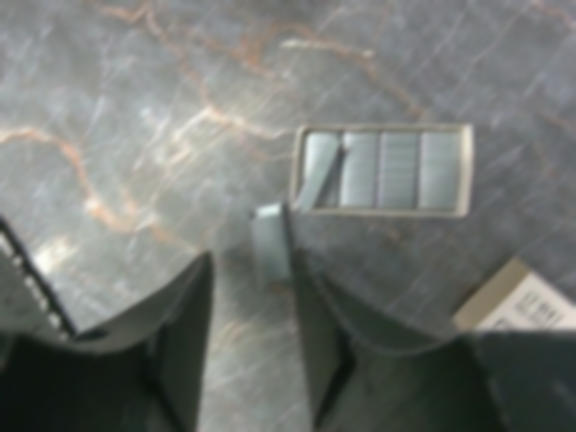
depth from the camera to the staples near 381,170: 0.140 m
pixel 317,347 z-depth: 0.091 m
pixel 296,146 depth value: 0.145 m
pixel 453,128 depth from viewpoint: 0.133 m
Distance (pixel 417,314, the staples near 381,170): 0.057 m
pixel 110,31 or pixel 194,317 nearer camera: Pixel 194,317
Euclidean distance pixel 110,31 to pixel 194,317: 0.124 m
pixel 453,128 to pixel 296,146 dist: 0.053 m
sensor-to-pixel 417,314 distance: 0.151 m
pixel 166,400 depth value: 0.067 m
